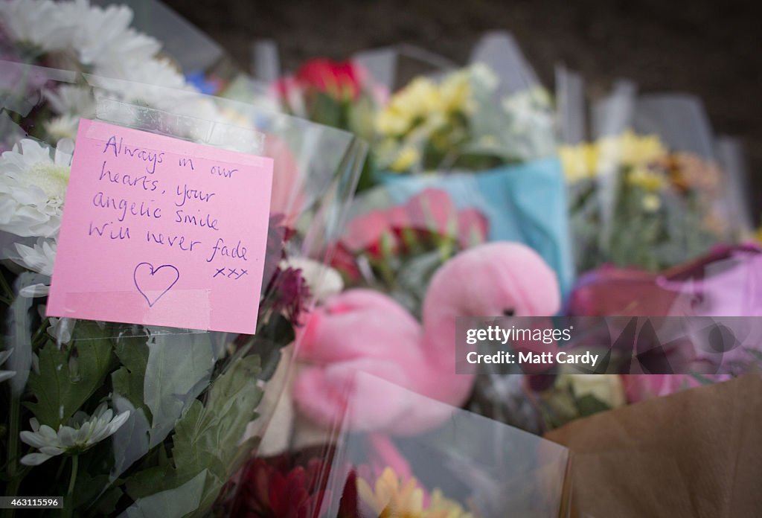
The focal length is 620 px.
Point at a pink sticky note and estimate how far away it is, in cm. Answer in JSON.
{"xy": [161, 232], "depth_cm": 23.8}
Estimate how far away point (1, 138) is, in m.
0.23
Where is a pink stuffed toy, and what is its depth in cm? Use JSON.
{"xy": [413, 343], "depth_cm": 33.7}
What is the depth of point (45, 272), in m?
0.23
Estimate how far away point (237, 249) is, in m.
0.25
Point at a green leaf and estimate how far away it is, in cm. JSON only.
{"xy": [218, 426], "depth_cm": 24.3}
